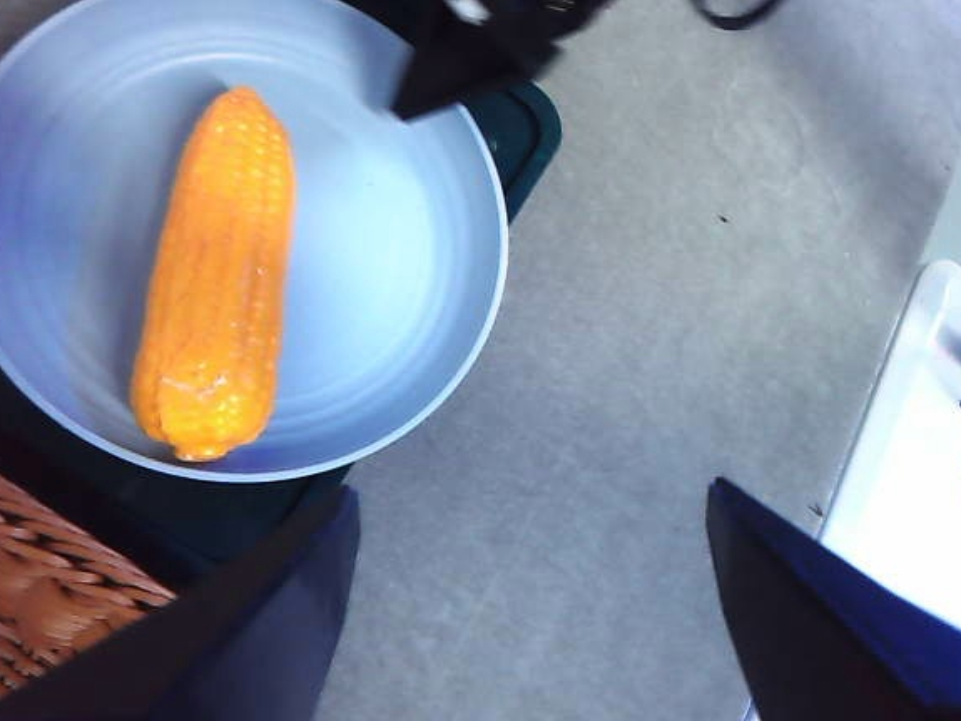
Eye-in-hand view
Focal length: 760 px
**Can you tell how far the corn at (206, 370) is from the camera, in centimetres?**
25.3 cm

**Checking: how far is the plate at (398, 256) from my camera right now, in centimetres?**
34.2 cm

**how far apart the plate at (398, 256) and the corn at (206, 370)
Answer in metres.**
0.111 m

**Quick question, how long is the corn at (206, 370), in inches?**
5.7 in

